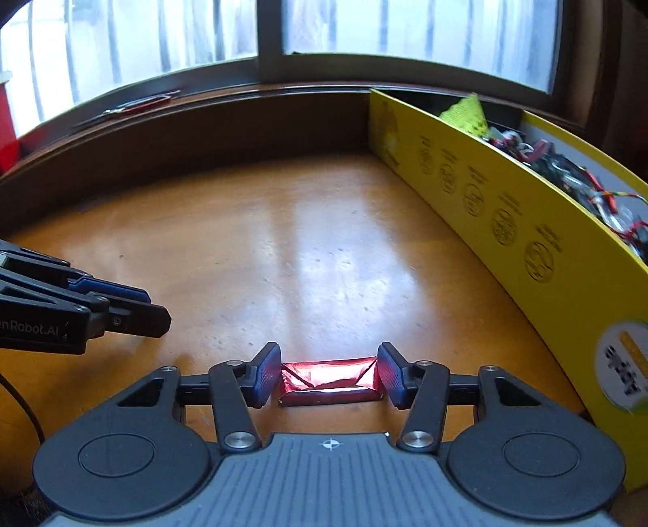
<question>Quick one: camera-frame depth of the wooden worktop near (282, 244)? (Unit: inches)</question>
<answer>10.2 inches</answer>
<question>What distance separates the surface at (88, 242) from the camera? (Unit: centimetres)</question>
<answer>27.1 centimetres</answer>
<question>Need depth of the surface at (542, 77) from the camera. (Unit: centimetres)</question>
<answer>48.1 centimetres</answer>
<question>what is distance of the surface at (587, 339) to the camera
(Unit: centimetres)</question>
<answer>13.4 centimetres</answer>
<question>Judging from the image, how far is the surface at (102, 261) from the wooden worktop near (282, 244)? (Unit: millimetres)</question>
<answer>193 millimetres</answer>
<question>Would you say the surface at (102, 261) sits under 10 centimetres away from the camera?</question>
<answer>No</answer>
